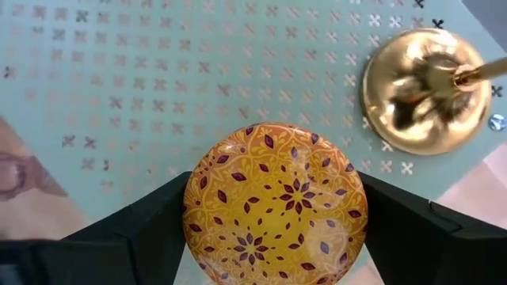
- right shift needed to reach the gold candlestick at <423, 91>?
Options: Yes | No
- Yes
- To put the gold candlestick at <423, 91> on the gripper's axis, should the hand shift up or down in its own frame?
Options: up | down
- up
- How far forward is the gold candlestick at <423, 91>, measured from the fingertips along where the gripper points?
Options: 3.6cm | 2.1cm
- 3.6cm
